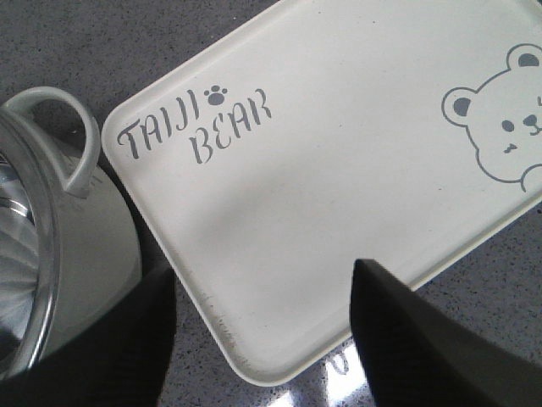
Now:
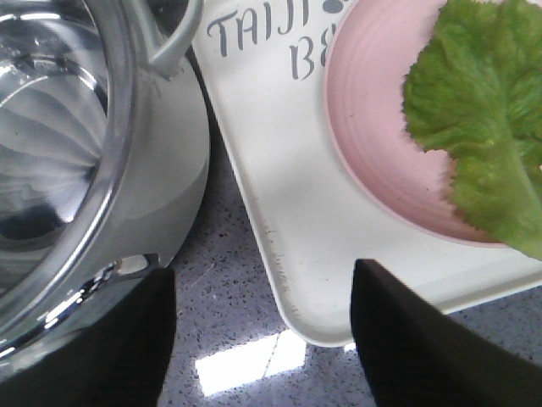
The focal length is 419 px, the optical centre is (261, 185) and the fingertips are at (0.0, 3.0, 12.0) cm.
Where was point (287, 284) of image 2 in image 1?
[234, 340]
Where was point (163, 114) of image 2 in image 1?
[85, 226]
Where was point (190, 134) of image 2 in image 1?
[115, 234]
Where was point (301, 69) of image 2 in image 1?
[202, 154]
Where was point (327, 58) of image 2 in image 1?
[221, 141]
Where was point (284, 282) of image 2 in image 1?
[231, 339]
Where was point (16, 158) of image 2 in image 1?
out of view
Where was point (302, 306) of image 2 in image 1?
[251, 356]
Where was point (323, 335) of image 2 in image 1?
[274, 375]
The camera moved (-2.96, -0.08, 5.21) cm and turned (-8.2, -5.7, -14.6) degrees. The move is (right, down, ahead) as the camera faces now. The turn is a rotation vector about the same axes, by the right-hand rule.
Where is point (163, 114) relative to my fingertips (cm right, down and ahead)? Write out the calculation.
In image 1: (85, 226)
Lens distortion: small
With the camera's turn undone = (85, 226) rotated by (8.2, 5.7, 14.6) degrees = (134, 127)
Shift in x = 134 - 163 = -29 px
Pixels from centre = 134 - 261 = -127 px
Depth = (focal length * move right - pixels from centre * move ahead) / shift = (419 * (-2.96) - (-127) * 5.21) / (-29) = (-1240.24 - (-661.67)) / (-29) = -578.57 / (-29) = 20.0 cm
Right of the camera = (x - centre x) * depth / focal length = (163 - 261) * 20.0 / 419 = -4.7 cm
Down from the camera = (y - centre y) * depth / focal length = (114 - 185) * 20.0 / 419 = -3.4 cm
Offset = (right, down, depth) - fingertips = (-4.7, -3.4, 20.0) - (0.0, 3.0, 12.0) = (-4.7, -6.4, 8.0) cm
Between the fingers? no
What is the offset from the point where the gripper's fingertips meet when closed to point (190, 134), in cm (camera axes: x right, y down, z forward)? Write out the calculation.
In image 1: (115, 234)
Lens distortion: small
With the camera's turn undone = (115, 234) rotated by (8.2, 5.7, 14.6) degrees = (160, 142)
Shift in x = 160 - 190 = -30 px
Pixels from centre = 160 - 261 = -101 px
Depth = (focal length * move right - pixels from centre * move ahead) / shift = (419 * (-2.96) - (-101) * 5.21) / (-30) = (-1240.24 - (-526.21)) / (-30) = -714.03 / (-30) = 23.8 cm
Right of the camera = (x - centre x) * depth / focal length = (190 - 261) * 23.8 / 419 = -4.0 cm
Down from the camera = (y - centre y) * depth / focal length = (134 - 185) * 23.8 / 419 = -2.9 cm
Offset = (right, down, depth) - fingertips = (-4.0, -2.9, 23.8) - (0.0, 3.0, 12.0) = (-4.0, -5.9, 11.8) cm
Between the fingers? no
